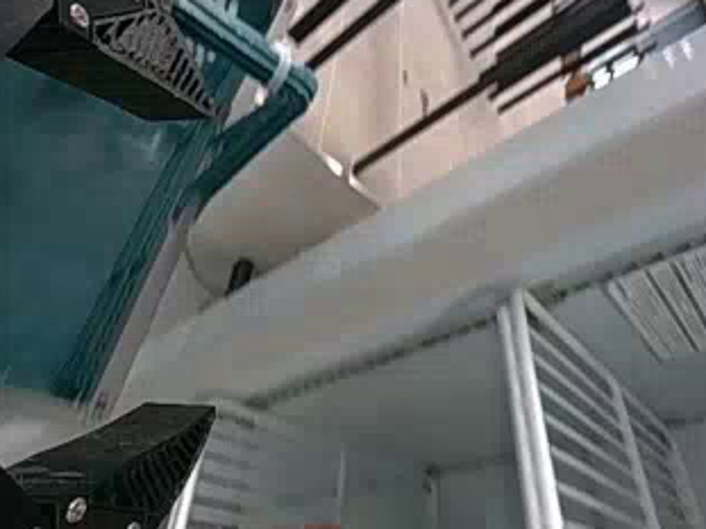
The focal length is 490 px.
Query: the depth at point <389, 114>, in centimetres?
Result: 157.7 cm or so.
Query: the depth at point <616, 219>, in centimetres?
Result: 24.4 cm or so.
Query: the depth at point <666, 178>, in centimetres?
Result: 22.1 cm or so.
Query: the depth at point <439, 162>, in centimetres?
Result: 173.5 cm or so.
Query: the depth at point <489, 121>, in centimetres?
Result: 249.6 cm or so.
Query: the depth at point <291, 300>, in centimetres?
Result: 33.1 cm or so.
